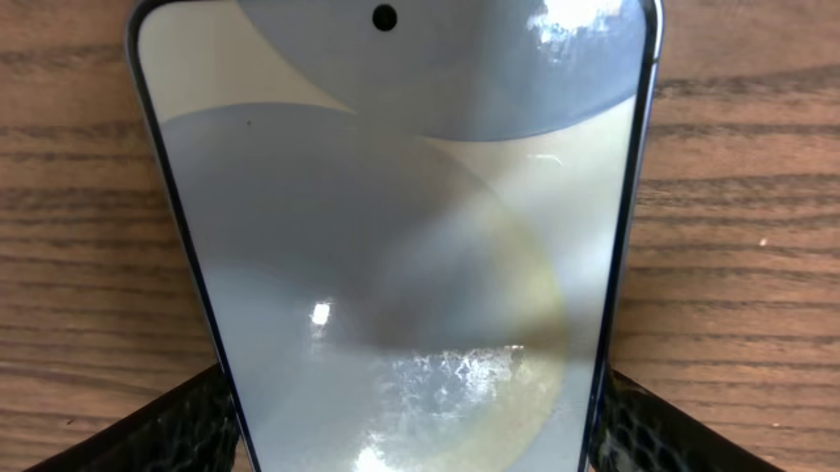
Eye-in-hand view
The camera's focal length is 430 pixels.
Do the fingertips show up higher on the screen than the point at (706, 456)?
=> yes
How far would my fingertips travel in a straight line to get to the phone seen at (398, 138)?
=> 58 millimeters
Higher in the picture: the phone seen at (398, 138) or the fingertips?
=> the phone seen at (398, 138)
